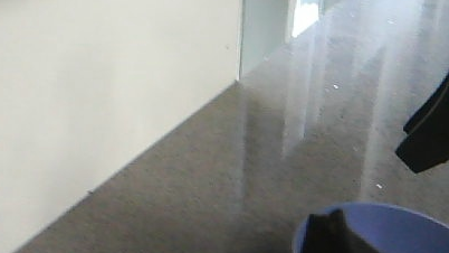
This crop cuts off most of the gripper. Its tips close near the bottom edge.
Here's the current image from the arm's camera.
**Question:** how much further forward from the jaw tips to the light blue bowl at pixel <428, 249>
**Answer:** 0.284 m

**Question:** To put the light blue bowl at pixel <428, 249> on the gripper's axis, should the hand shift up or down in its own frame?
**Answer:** down

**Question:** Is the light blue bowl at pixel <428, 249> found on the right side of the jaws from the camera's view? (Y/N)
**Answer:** Y

